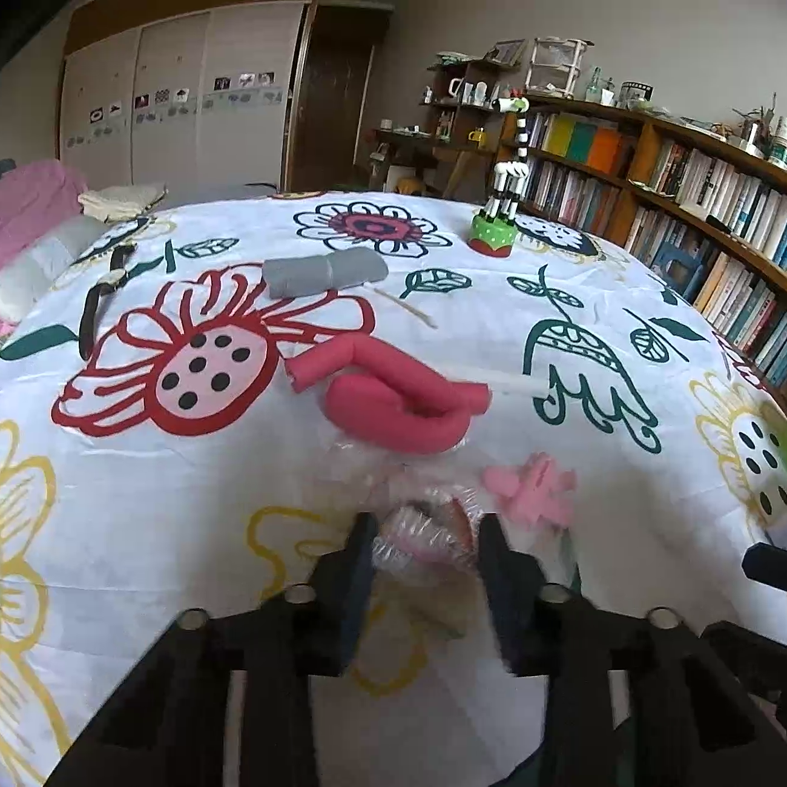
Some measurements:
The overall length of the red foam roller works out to 78 mm.
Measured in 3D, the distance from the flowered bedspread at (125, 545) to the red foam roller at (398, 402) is 128 mm.
